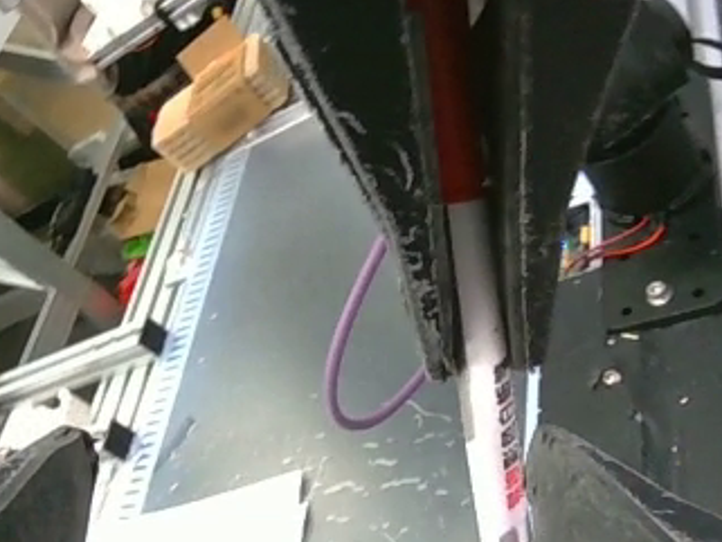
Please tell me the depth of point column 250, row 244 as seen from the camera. about 816 millimeters
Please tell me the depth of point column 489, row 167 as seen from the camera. about 150 millimeters
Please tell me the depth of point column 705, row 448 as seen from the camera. about 434 millimeters
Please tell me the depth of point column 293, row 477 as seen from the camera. about 596 millimeters
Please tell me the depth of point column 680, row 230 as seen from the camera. about 515 millimeters
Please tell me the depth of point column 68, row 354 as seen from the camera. about 874 millimeters
